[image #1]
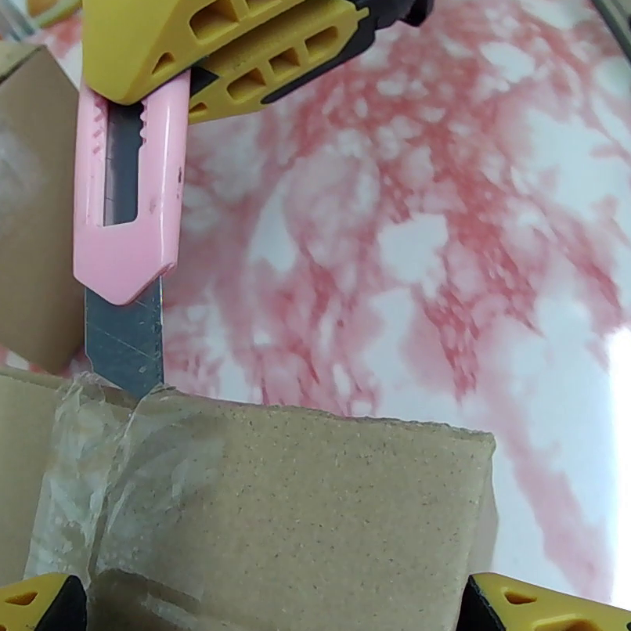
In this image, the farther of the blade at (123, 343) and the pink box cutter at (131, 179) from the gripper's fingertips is the pink box cutter.
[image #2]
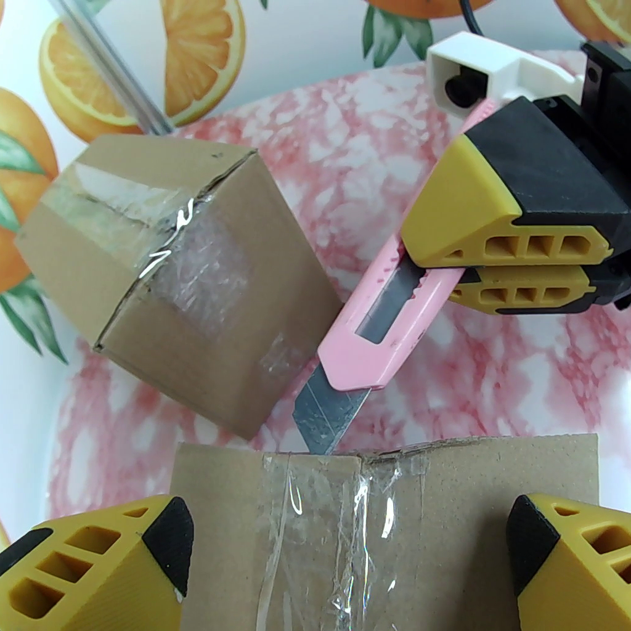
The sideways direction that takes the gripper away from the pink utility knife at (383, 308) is left.
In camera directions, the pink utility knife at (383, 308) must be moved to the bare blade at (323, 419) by 1.8 centimeters to the left, 3.2 centimeters down and 0.8 centimeters back.
